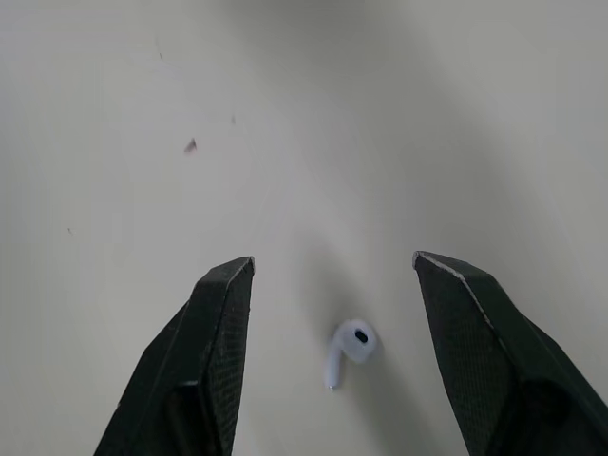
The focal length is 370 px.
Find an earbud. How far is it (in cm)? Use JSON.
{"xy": [353, 337], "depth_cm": 14.6}
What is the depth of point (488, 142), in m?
0.151
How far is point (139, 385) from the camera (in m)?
0.061
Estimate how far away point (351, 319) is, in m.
0.147
